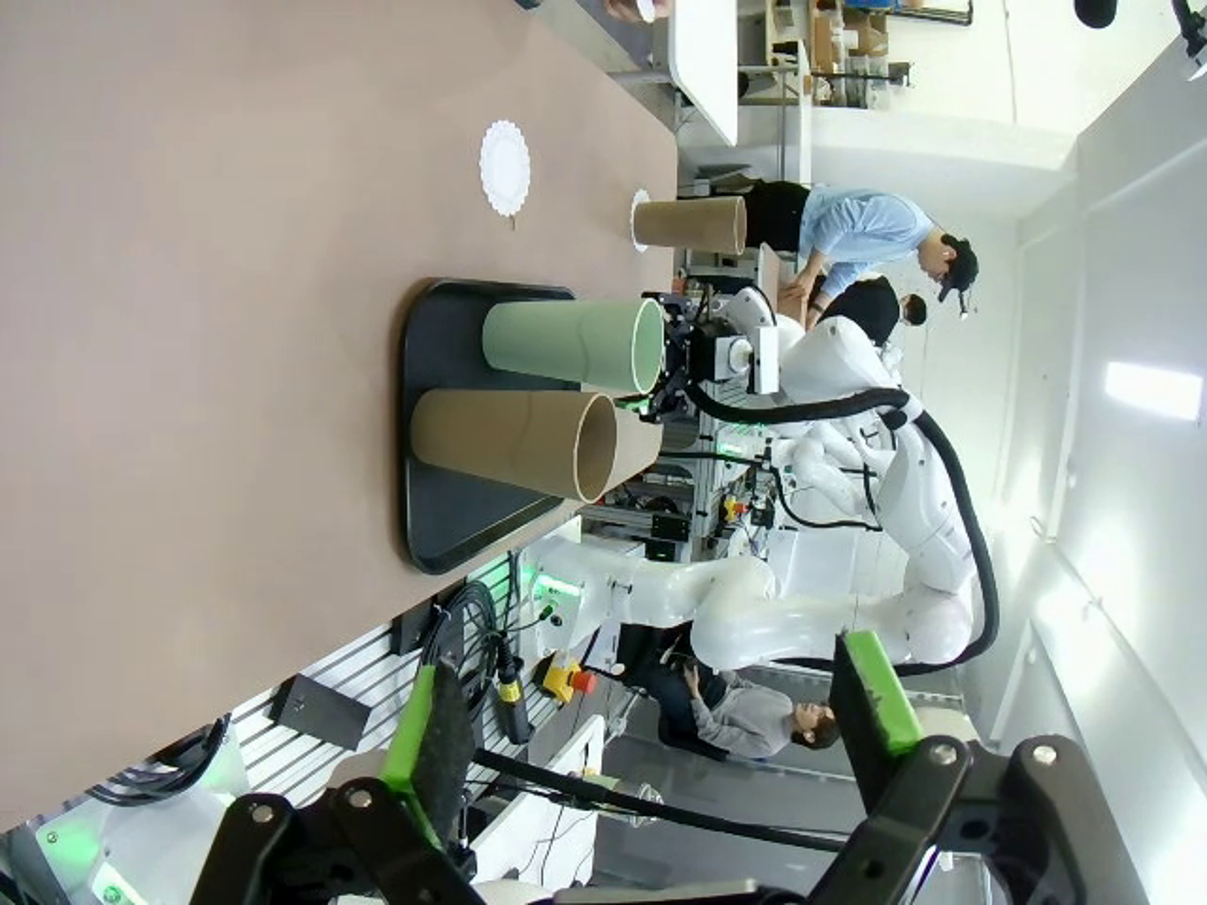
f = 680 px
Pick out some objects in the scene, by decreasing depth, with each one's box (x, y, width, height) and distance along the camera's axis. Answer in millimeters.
cardboard box: [845, 9, 43, 48], 4048 mm
cardboard box: [809, 0, 36, 74], 3543 mm
white table: [613, 0, 124, 145], 1242 mm
white table: [471, 715, 134, 175], 1204 mm
brown cup: [607, 409, 57, 79], 1130 mm
brown cup: [634, 196, 113, 59], 924 mm
white scalloped coaster: [479, 121, 51, 96], 628 mm
black tray: [396, 279, 185, 296], 627 mm
green cup: [483, 298, 181, 96], 577 mm
brown cup: [409, 390, 208, 112], 498 mm

